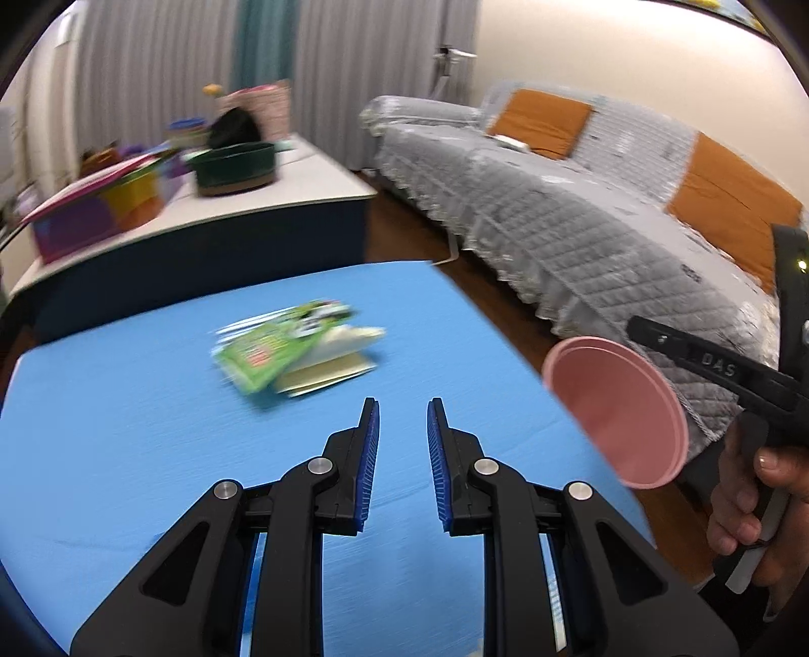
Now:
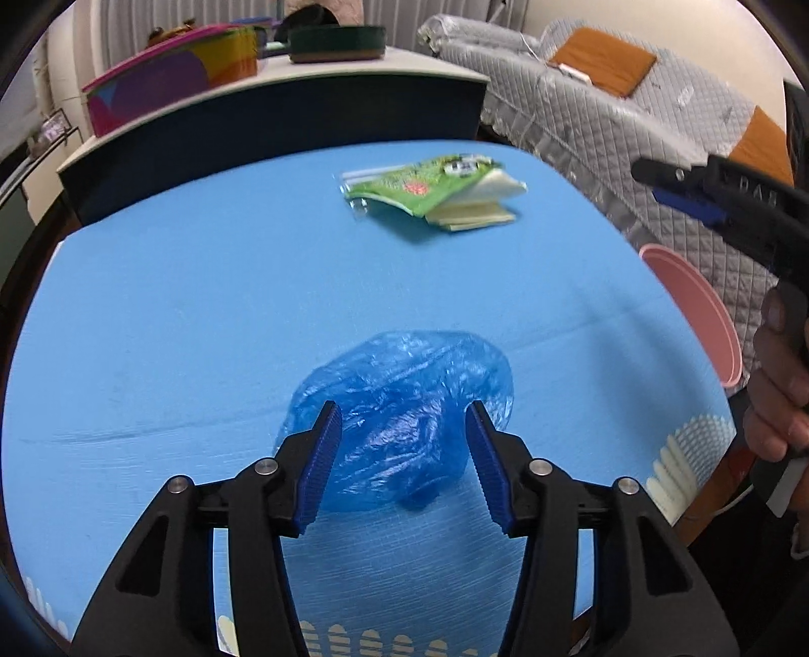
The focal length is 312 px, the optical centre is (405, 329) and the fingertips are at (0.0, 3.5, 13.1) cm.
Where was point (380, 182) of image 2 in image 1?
[240, 345]
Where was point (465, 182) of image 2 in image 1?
[304, 346]
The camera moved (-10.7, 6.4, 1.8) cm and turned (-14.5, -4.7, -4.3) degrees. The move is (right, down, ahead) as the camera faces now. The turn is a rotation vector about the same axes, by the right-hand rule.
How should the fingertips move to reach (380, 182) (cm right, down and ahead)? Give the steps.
Match in image 1: (240, 345)
Lens distortion: too large to triangulate
Depth by eye ≈ 24.8 cm
Right of the camera ≈ -2.1 cm
Down from the camera ≈ -12.7 cm
Offset = (right, down, depth) − fingertips = (-2.1, -12.7, 24.8) − (0.0, 3.5, 13.1) = (-2.1, -16.2, 11.7) cm
Between the fingers? no
